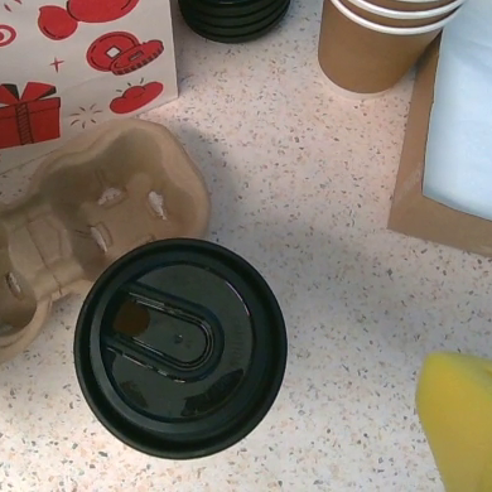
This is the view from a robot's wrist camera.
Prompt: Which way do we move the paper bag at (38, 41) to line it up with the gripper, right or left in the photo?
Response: right

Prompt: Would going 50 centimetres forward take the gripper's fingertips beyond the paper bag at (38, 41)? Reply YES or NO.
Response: YES

